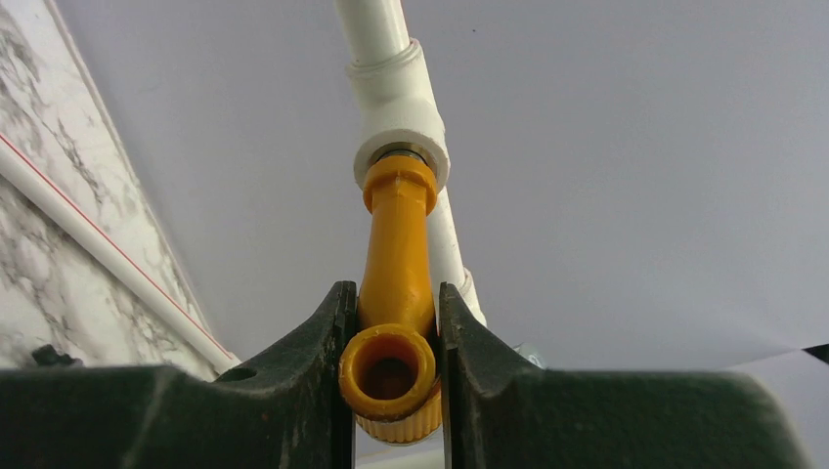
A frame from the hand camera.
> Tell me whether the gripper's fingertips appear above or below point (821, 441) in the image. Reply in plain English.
The gripper's fingertips appear above point (821, 441) in the image.
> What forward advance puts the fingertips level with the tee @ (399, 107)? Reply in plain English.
The tee @ (399, 107) lies ahead of the gripper tips, along the gripper axis, by 6.3 centimetres.
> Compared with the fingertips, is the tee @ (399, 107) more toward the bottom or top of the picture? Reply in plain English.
The tee @ (399, 107) is closer to the top edge than the fingertips.
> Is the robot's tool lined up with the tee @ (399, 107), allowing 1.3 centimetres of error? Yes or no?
no
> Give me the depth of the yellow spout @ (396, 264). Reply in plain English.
From the viewpoint of this photo, the yellow spout @ (396, 264) is 12.0 centimetres away.
